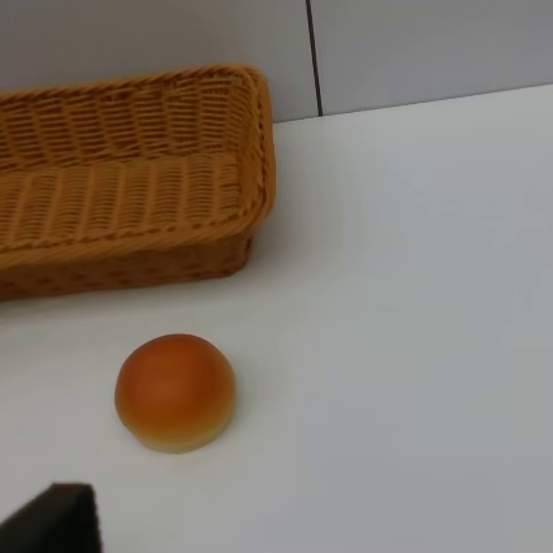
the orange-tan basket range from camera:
476 millimetres
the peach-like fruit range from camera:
422 millimetres
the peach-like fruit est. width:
66 millimetres
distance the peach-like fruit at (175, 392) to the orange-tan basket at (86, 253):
116 millimetres
